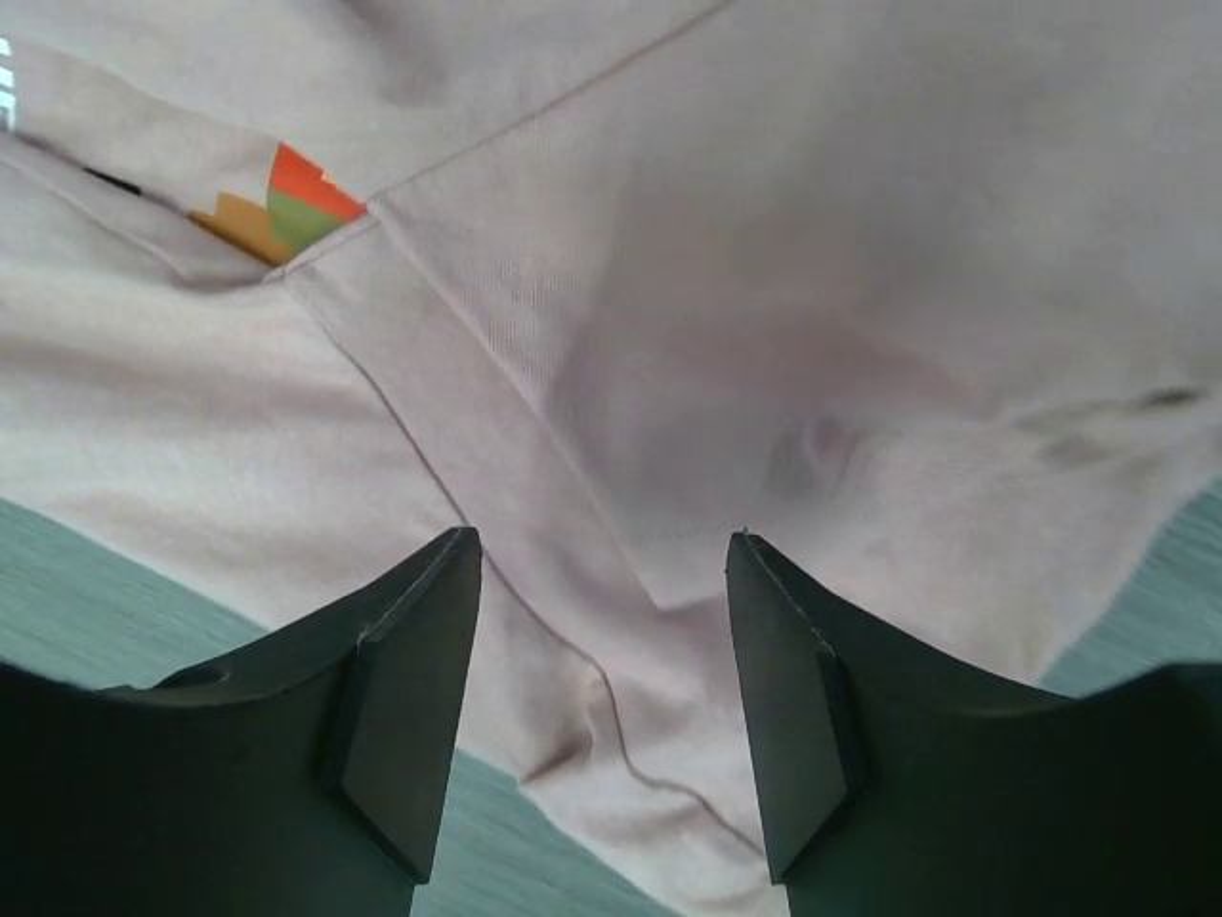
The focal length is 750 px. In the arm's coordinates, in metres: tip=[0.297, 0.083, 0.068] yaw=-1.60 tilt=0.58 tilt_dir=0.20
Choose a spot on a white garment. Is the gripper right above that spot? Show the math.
White garment: pixel (837, 277)
Going straight down, the gripper lands at: (623, 489)
Offset right in the image ≈ 0.044 m
Offset up in the image ≈ 0.051 m
Image right, in the arm's axes = (cos(yaw), sin(yaw)) = (cos(-1.60), sin(-1.60)) = (-0.029, -1.000)
Image up, in the arm's axes = (-sin(yaw), cos(yaw)) = (1.000, -0.029)
Move = offset right × image right + offset up × image up = 0.044 × (-0.029, -1.000) + 0.051 × (1.000, -0.029) = (0.050, -0.045) m
Goal = tip + move = (0.297, 0.083) + (0.050, -0.045) = (0.347, 0.038) m
Length of the move = √(0.050² + (-0.045)²) = 0.067 m
Lined up (within 0.02 m)? 0.067 ≥ 0.02, so no
